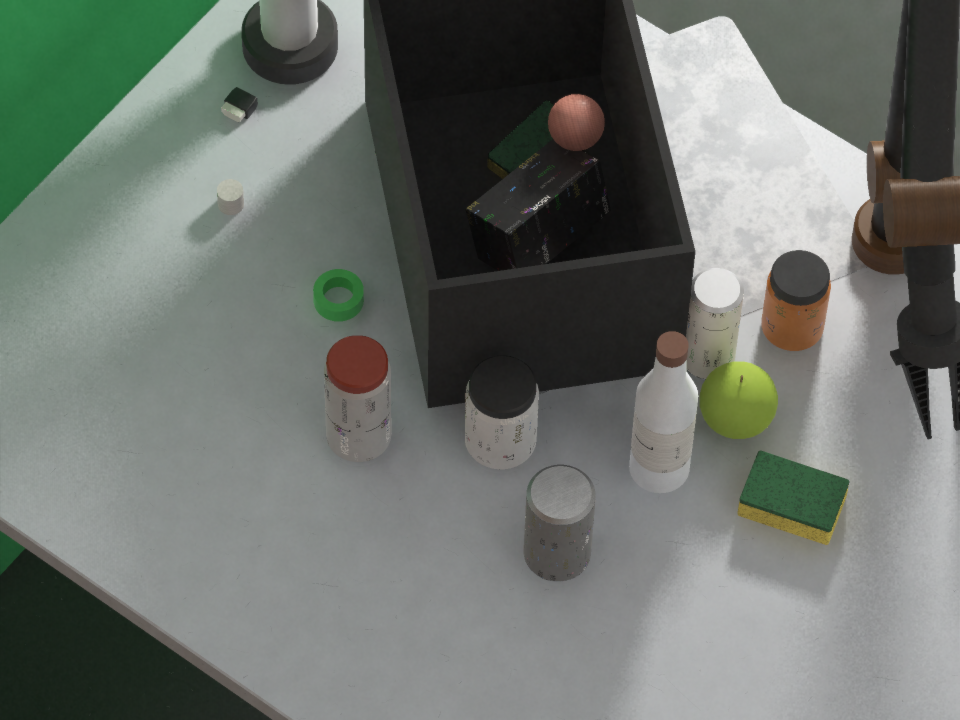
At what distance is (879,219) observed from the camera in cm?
398.8

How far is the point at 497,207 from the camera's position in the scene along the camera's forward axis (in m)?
3.92

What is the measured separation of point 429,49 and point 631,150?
0.773 ft

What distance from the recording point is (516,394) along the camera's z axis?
381.9cm

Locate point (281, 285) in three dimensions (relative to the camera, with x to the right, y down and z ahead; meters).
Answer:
(-0.202, -0.076, 4.013)

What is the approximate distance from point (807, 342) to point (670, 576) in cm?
29.6

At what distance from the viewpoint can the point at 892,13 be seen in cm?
455.0

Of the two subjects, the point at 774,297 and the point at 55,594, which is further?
the point at 55,594

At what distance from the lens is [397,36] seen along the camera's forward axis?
13.214 ft

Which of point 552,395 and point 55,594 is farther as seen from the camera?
point 55,594

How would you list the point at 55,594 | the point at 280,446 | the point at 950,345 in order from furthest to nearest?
1. the point at 55,594
2. the point at 280,446
3. the point at 950,345

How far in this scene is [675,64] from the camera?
13.661 feet

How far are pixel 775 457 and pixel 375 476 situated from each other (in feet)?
1.30

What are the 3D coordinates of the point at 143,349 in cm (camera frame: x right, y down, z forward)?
(-33.9, -1.1, 397.0)

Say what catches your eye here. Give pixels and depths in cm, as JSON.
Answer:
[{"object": "jar", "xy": [501, 412], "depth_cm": 381.0}, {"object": "plug", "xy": [239, 104], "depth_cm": 411.0}]

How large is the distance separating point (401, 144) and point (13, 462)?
0.50 metres

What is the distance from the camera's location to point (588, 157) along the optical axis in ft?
12.96

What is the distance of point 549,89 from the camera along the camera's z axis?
414.1cm
